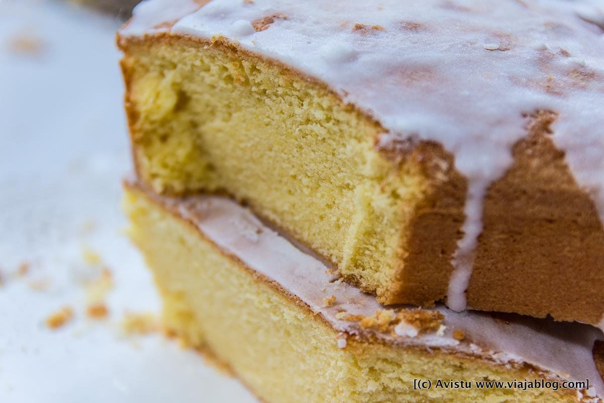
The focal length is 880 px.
camera-to-cake crumb on table @ [140, 323] distance	9.6 inches
lens-to-surface at [602, 186] distance	6.3 inches
the surface at [142, 60] depth (from camera)	8.0 inches
